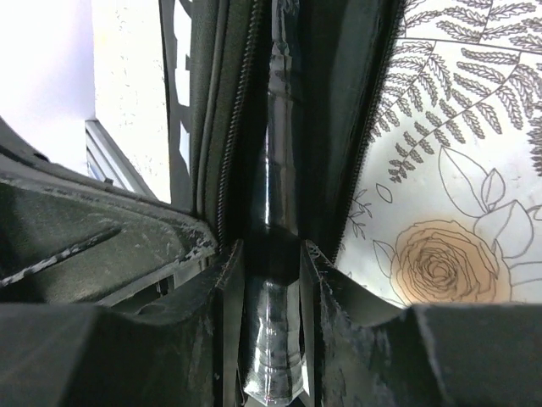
Input: Depth check: which is nearer the camera, the spot at 332,129 or the spot at 470,136?
[A] the spot at 332,129
[B] the spot at 470,136
Output: B
Input: Length of the straight line joining the glossy black racket handle seen at 275,186 and the spot at 496,169?
[A] 3.8 centimeters
[B] 7.5 centimeters
[C] 5.3 centimeters
Output: B
Input: Checking: how far is the glossy black racket handle seen at 275,186 from my camera right now?
[A] 28.0 centimeters
[B] 13.4 centimeters
Output: B
